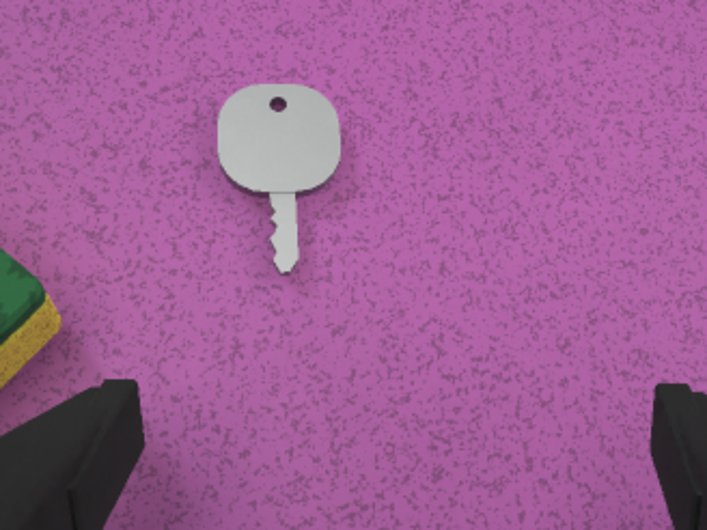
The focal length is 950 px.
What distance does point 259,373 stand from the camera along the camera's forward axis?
8.08 inches

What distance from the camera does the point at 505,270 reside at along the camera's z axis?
0.219 metres

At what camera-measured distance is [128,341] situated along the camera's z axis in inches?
8.06

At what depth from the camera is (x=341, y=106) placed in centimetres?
22.8

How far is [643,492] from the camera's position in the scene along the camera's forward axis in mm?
205

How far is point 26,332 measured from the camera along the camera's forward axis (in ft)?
0.618

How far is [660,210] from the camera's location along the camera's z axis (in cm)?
22.8

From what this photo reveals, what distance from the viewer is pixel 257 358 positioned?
0.676ft

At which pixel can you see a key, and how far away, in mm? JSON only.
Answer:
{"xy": [279, 154], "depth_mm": 218}
